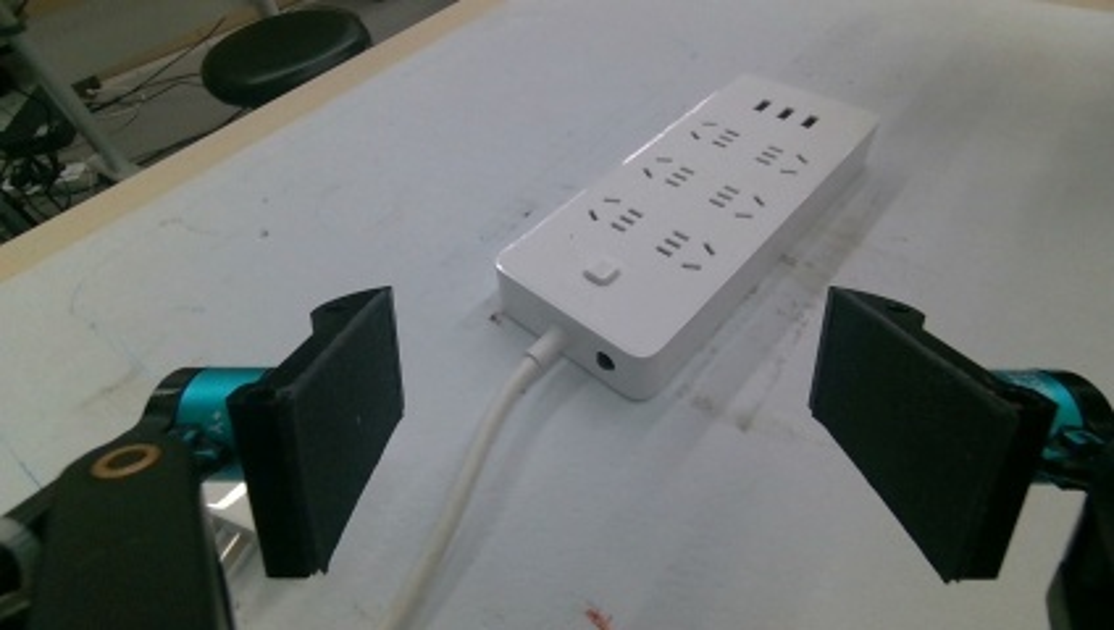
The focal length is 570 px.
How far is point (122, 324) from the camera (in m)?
0.283
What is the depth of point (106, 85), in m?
1.908
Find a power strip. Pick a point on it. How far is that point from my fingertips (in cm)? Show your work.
Where the fingertips would meet: pixel (605, 353), depth ~ 11.4 cm
Power strip: pixel (631, 271), depth ~ 24.0 cm
Forward = object depth - fingertip depth = 24.0 - 11.4 = 12.6 cm
Right of the fingertips ~ 2.2 cm
Down from the fingertips ~ -2.6 cm
Total distance = sqrt(forward**2 + right**2 + down**2) = sqrt(12.6**2 + 2.2**2 + (-2.6)**2) = 13.1 cm
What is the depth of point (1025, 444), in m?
0.065
